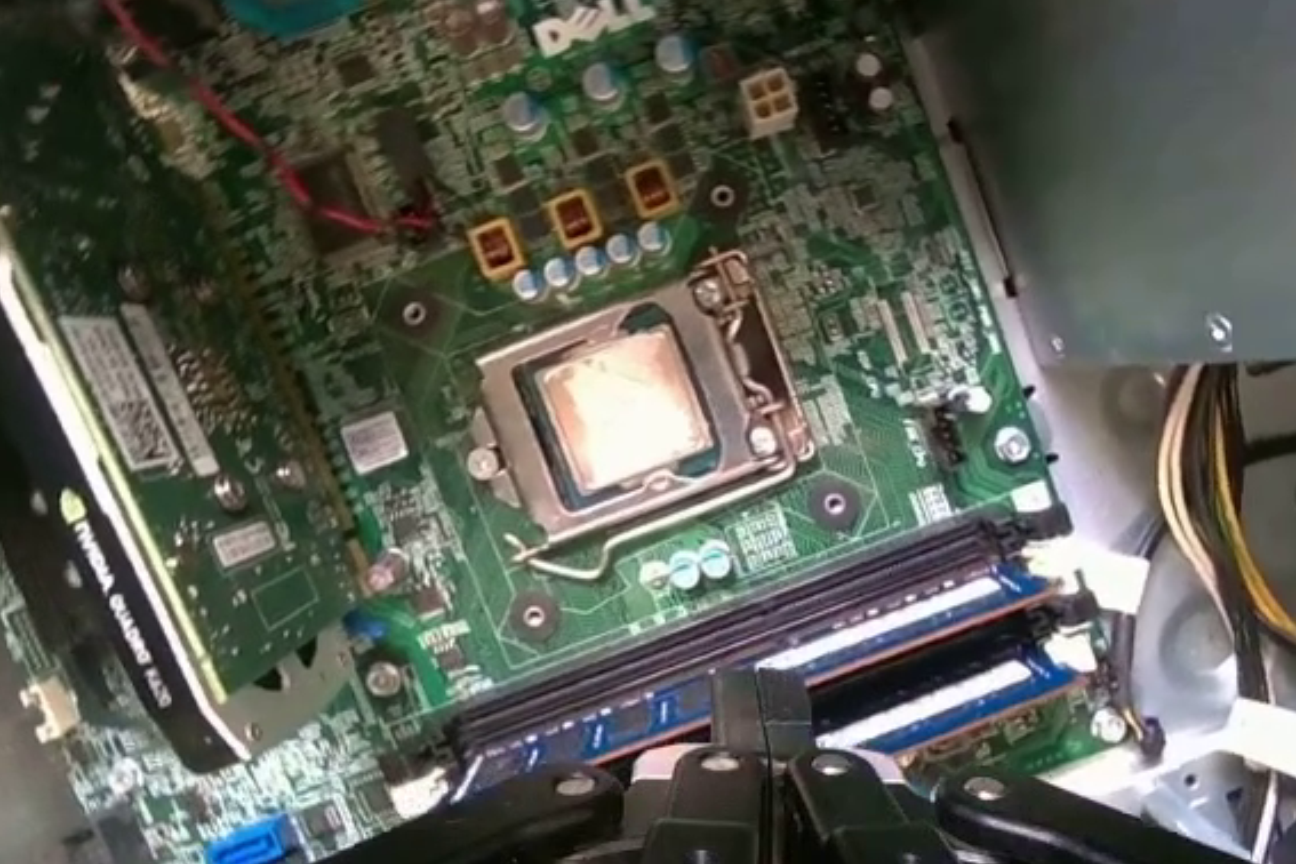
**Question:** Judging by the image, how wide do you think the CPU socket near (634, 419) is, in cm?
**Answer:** roughly 5.1cm

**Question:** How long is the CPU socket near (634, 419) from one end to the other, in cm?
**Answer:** roughly 7.3cm

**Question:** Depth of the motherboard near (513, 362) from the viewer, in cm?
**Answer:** roughly 20.4cm

